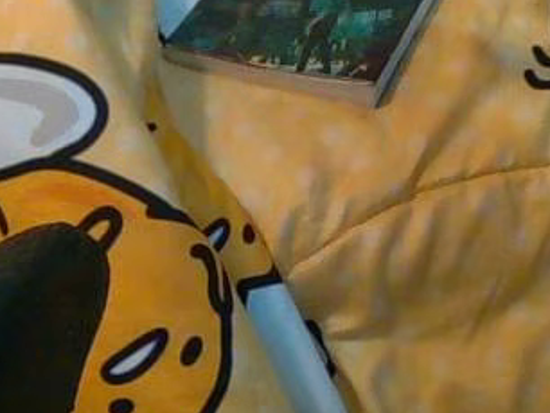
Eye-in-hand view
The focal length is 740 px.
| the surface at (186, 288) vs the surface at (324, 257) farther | the surface at (324, 257) |
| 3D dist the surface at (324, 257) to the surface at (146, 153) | 10.5 cm |
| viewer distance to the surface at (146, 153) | 32.3 cm |
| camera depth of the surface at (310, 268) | 36.8 cm |
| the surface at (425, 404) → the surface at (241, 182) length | 15.2 cm |
